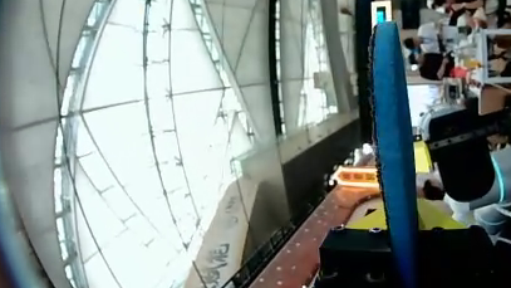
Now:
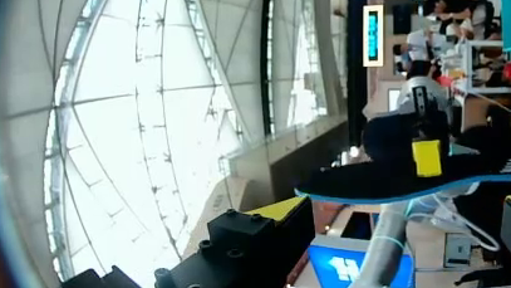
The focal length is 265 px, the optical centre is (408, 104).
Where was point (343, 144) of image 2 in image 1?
[355, 141]
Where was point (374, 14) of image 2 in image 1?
[382, 10]
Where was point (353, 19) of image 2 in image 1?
[361, 16]
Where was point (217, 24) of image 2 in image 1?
[224, 27]
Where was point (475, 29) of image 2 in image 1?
[488, 18]
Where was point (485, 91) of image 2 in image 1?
[501, 81]
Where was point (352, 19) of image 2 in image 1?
[360, 16]
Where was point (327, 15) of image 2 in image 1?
[334, 14]
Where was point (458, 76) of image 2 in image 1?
[474, 66]
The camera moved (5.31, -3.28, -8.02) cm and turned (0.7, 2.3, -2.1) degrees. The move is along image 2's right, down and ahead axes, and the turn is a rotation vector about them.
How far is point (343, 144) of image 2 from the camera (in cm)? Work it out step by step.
Same point in image 1: (355, 141)
Lens distortion: small
Corrected for the turn = (355, 141) rotated by (-0.7, -2.3, 2.1) degrees = (342, 142)
Shift in y = 142 - 144 = -2 px, too small to triangulate
Depth ≈ 701.8 cm
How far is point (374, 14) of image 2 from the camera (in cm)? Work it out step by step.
Same point in image 1: (382, 10)
Lens distortion: small
Corrected for the turn = (382, 10) rotated by (-0.7, -2.3, 2.1) degrees = (375, 12)
Shift in y = 12 - 14 = -2 px, too small to triangulate
Depth ≈ 653.0 cm
